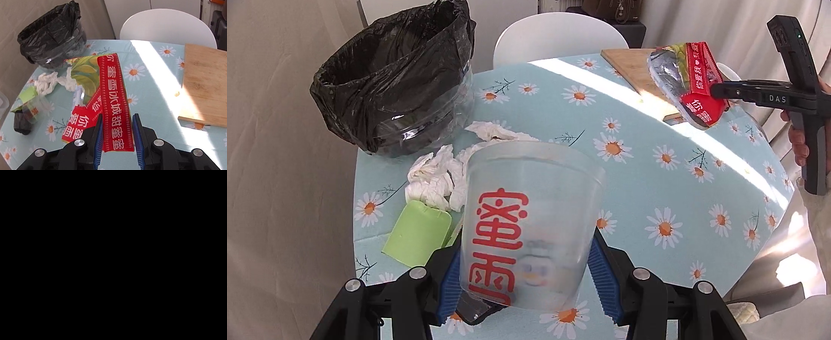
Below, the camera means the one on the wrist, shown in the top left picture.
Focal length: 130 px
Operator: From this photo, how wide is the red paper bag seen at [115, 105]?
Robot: 2.4 cm.
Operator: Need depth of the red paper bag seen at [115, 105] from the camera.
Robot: 11.9 cm.
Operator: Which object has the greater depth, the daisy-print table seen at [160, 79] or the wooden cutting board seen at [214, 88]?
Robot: The daisy-print table.
